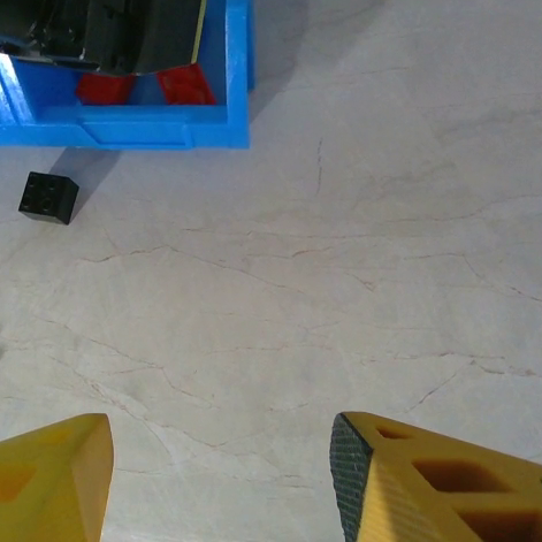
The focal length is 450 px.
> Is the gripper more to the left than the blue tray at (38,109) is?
no
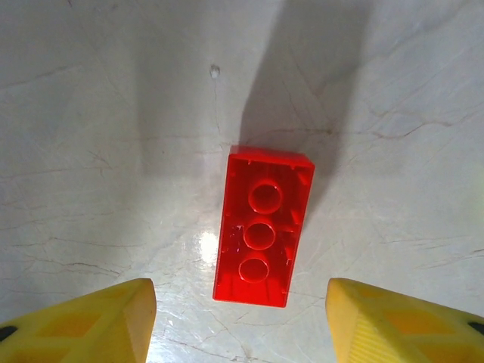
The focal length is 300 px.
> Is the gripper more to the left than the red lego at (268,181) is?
yes
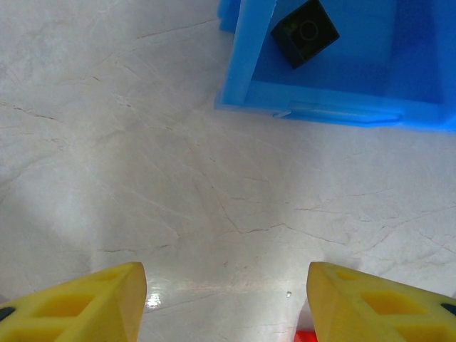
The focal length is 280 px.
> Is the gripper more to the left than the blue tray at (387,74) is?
yes
